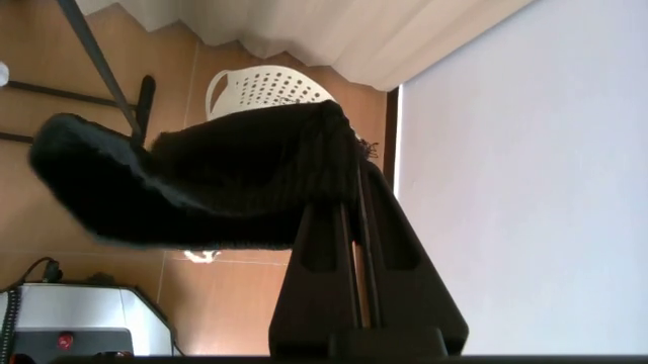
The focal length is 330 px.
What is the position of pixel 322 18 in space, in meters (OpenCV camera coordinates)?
(-0.002, -0.524, 1.049)

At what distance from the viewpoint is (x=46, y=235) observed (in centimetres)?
98.9

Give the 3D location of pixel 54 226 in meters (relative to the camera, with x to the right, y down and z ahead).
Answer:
(-0.831, 0.139, 0.999)

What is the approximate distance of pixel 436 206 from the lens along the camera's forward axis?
1129 mm

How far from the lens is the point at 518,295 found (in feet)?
2.65

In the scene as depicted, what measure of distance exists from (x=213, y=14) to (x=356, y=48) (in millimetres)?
504

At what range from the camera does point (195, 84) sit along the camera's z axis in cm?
121.0

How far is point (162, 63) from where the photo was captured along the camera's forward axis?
3.856 feet

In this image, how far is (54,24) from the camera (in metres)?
1.06

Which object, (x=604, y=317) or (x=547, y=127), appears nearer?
(x=604, y=317)

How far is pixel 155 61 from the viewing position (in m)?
1.17

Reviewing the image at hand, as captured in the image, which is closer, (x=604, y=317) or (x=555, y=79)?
(x=604, y=317)

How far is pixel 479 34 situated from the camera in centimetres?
102.1

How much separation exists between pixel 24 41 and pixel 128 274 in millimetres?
812

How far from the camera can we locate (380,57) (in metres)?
1.22

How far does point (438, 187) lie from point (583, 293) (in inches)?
20.49

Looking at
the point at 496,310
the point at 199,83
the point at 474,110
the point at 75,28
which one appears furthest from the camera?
the point at 199,83

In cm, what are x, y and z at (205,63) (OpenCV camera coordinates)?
(-44.5, -44.9, 123.3)

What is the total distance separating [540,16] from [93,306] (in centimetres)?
136.3

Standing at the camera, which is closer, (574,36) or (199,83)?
(574,36)

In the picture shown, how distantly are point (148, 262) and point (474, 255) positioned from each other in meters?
1.03

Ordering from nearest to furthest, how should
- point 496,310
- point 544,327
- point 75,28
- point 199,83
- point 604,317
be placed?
1. point 75,28
2. point 604,317
3. point 544,327
4. point 496,310
5. point 199,83

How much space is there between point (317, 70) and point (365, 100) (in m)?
0.25
